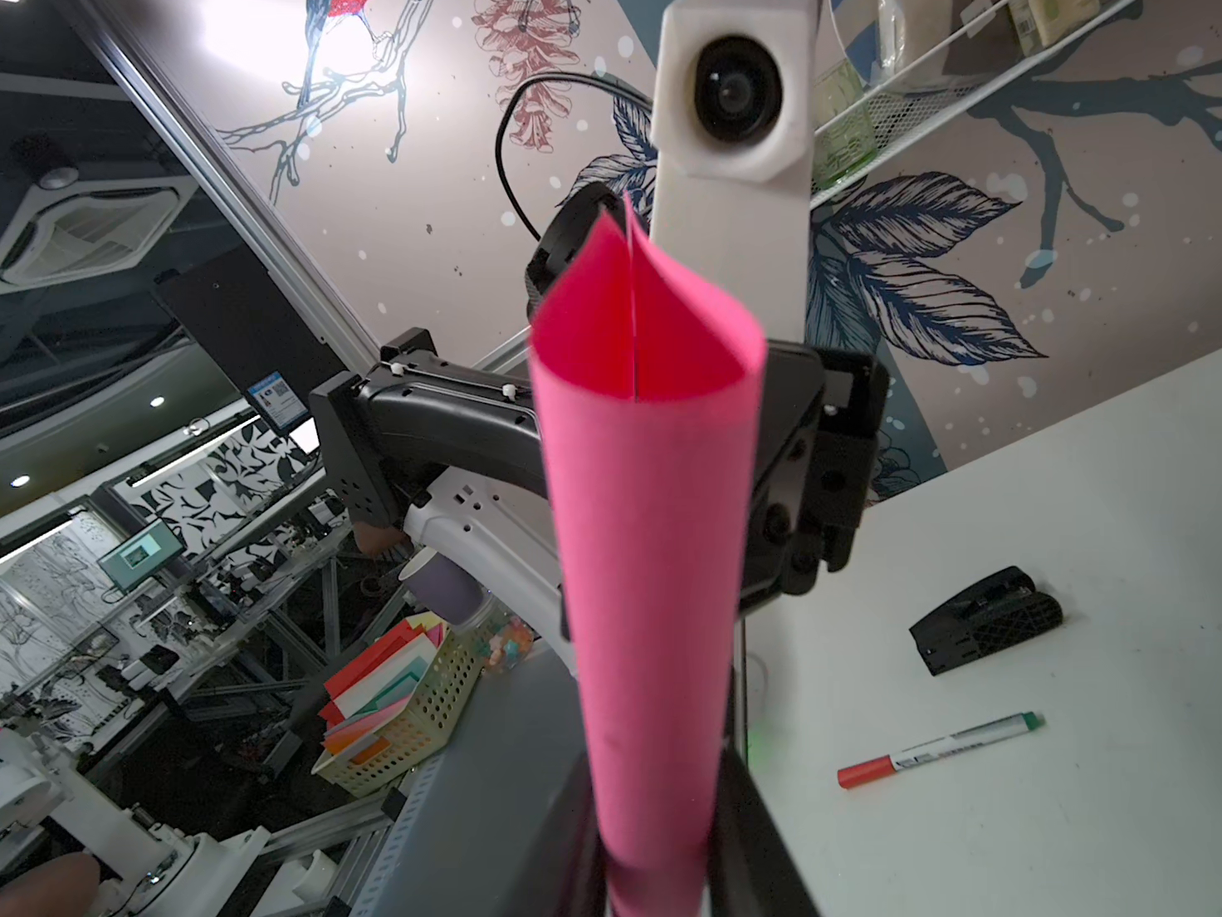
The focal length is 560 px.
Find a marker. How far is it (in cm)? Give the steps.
Location: (988, 734)
Endpoints: (838, 781), (1040, 717)
Apparent size = sqrt((1040 - 838)^2 + (781 - 717)^2) = 212 px
Real size ≈ 14.4 cm
Depth = focal length * real size / apparent size = 560 * 14.4 / 212 = 38.0 cm
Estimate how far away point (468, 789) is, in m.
0.685
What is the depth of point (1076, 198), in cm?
57.7
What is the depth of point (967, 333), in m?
0.646
